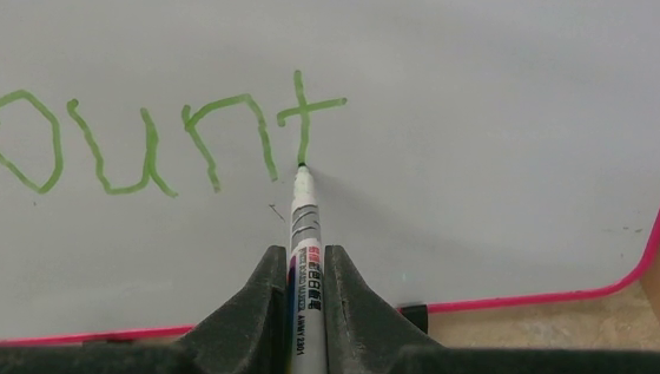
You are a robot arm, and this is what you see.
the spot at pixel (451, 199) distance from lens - 23.0 centimeters
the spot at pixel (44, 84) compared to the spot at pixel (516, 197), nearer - the spot at pixel (44, 84)
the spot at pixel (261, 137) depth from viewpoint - 20.8 centimeters
